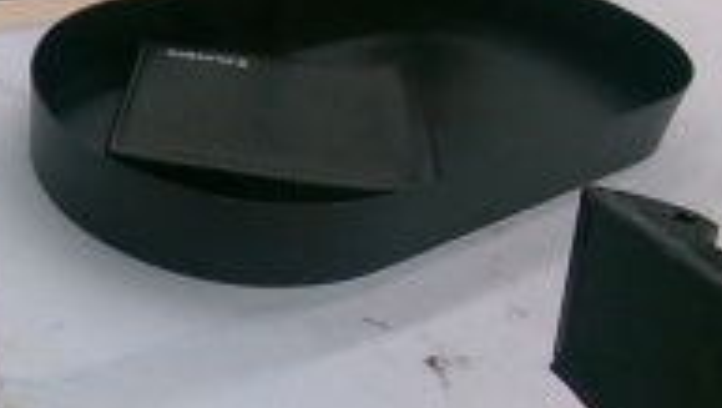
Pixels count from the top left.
Q1. depth of pixel (x=529, y=230)
Report lengths in inches. Tell me briefly.
A1. About 11.8 inches.

Q2. Would you say pixel (x=566, y=1) lies more than 8 inches from where the camera is? Answer yes or no.
A2. Yes.

Q3. Which is closer: pixel (x=16, y=192), pixel (x=256, y=1)? Tell me briefly.
A3. Pixel (x=16, y=192), I think.

Q4. Pixel (x=708, y=43) or pixel (x=346, y=323): which one is nearer the camera? Tell me briefly.
A4. Pixel (x=346, y=323), by the look of it.

Q5. What is the depth value of pixel (x=233, y=252), in inches? Tell me briefly.
A5. 9.2 inches from the camera.

